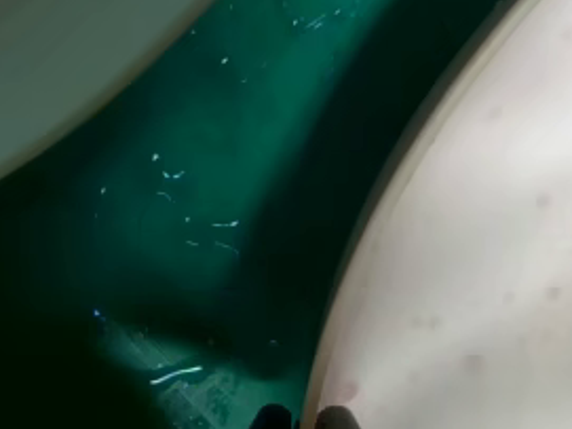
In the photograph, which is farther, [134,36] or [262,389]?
[262,389]

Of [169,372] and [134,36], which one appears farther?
[169,372]

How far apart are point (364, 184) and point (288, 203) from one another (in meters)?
0.011

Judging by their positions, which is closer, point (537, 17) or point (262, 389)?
point (537, 17)

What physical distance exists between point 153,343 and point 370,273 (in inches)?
1.30

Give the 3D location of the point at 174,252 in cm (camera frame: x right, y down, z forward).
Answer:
(-1.5, 0.5, 9.5)

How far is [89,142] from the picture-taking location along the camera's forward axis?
0.087 meters

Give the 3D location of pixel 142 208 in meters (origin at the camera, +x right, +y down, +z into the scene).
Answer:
(-0.019, -0.001, 0.092)

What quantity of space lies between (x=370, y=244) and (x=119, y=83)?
0.039 meters

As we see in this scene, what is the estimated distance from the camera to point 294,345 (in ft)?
0.342

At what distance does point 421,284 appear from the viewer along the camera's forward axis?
97 mm

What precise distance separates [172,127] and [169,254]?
18 mm

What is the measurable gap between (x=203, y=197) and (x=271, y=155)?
0.035 ft

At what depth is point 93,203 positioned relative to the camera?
0.296ft

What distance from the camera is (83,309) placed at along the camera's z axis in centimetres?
9.6

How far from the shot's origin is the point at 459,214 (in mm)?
94

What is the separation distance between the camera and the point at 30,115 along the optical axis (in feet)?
0.260

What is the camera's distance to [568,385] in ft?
0.357

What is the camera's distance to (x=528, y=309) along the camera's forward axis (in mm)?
102

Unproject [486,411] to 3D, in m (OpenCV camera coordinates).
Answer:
(0.031, 0.031, 0.107)

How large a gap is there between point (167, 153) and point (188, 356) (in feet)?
0.103
